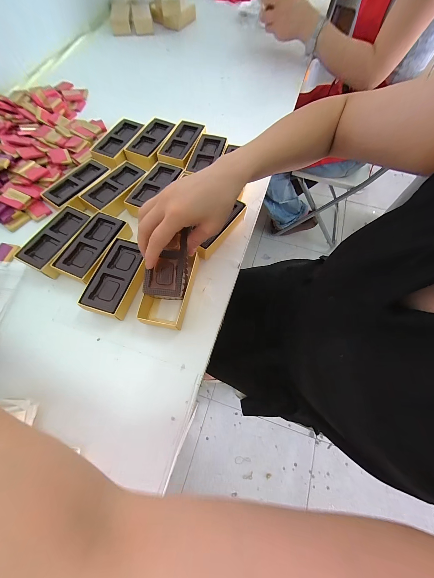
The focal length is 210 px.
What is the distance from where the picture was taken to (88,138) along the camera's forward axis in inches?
17.49

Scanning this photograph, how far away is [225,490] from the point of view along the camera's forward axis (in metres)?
0.75

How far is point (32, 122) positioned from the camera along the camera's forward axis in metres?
0.44

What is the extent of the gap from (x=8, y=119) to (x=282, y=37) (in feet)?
2.43

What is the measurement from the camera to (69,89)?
1.705ft

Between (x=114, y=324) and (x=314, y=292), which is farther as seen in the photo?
(x=314, y=292)

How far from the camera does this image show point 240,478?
0.78 meters

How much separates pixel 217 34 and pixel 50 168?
0.65m

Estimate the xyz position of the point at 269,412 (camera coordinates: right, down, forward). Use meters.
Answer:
(0.109, 0.255, 0.437)

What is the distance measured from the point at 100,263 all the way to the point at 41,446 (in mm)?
219

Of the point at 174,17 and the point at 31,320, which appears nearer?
the point at 31,320

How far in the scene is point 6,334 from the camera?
0.29 m

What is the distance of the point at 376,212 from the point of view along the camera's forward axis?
129.2 cm

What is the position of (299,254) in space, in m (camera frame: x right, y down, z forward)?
(0.461, -0.196, 1.183)

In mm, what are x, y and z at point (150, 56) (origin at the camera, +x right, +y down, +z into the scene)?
(-198, -688, 624)

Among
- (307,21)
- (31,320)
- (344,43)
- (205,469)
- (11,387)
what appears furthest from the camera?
(205,469)

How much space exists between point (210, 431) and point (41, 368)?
0.78 meters

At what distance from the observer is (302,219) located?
3.399 feet

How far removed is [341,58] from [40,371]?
926mm

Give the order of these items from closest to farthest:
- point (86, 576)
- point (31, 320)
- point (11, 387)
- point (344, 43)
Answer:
point (86, 576) < point (11, 387) < point (31, 320) < point (344, 43)

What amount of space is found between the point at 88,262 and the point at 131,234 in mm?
84

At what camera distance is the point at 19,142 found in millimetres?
410

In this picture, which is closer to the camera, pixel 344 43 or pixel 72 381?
pixel 72 381
